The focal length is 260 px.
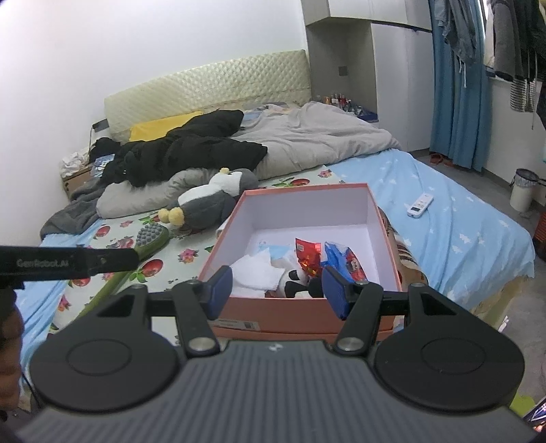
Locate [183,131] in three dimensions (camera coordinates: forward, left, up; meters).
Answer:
(1.037, 0.416, 0.360)

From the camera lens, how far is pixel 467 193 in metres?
0.668

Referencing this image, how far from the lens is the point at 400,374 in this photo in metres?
0.046

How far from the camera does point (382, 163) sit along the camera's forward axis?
91.9 centimetres

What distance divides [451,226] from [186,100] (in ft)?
6.698

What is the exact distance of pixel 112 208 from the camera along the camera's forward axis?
0.854 meters

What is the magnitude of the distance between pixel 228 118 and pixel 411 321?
47.13 inches

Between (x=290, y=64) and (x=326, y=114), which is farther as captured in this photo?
(x=290, y=64)

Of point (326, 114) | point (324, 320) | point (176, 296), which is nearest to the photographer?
point (176, 296)

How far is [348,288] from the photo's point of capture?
0.344 feet

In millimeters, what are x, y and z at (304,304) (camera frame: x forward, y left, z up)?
(316, -36, -121)

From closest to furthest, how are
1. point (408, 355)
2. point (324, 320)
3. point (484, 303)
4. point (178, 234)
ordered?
point (408, 355) < point (324, 320) < point (484, 303) < point (178, 234)

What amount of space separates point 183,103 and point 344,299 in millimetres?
2169

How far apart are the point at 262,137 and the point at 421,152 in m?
1.901

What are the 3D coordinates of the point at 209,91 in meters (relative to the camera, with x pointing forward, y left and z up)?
(1.890, 0.561, 1.001)

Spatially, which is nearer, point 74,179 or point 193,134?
point 193,134

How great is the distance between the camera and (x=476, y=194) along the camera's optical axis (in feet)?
5.133

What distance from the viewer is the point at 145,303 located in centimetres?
7.9

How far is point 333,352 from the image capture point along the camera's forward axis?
0.061 metres

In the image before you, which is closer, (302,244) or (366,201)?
(302,244)

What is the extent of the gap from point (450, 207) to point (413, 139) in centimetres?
182.7

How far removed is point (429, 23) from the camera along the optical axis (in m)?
1.494

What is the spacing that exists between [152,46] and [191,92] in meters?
0.596
